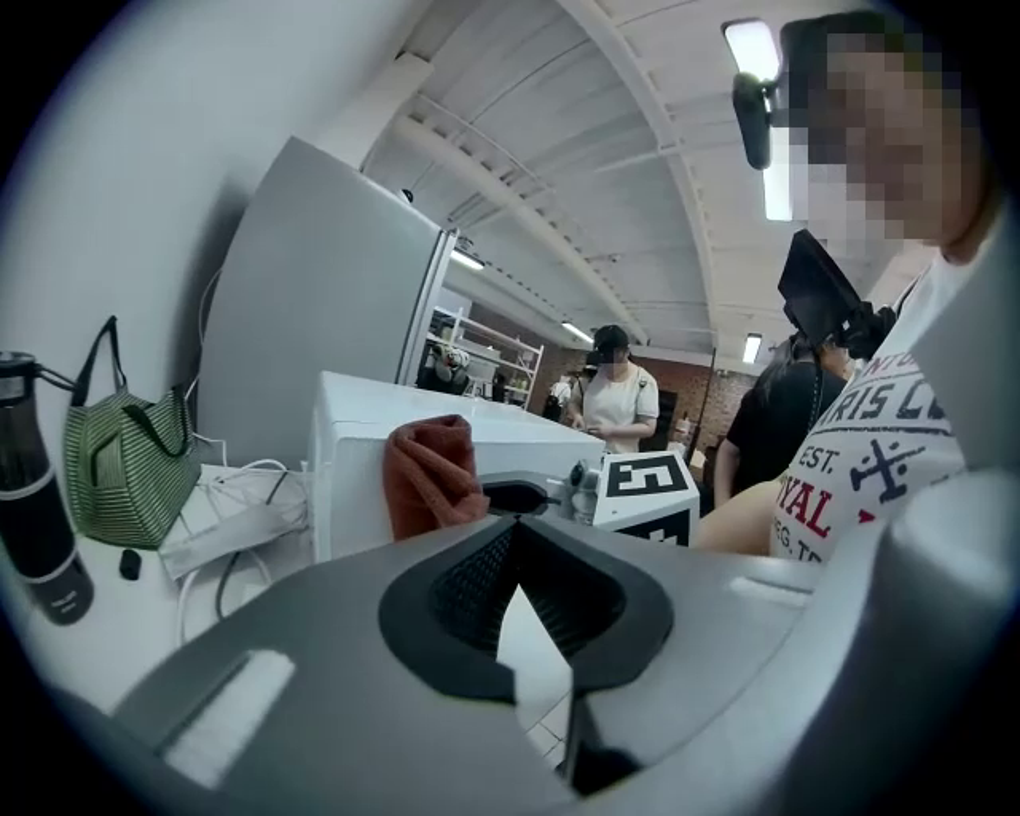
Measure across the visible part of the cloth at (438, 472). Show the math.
Physical size ≈ 6.7 cm
Opposite edges: (383, 486), (473, 464)
Apparent size = √((473 - 383)² + (486 - 464)²) = 93 px
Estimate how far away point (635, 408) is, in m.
1.206
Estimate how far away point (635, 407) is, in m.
1.204
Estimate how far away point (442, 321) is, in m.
3.598
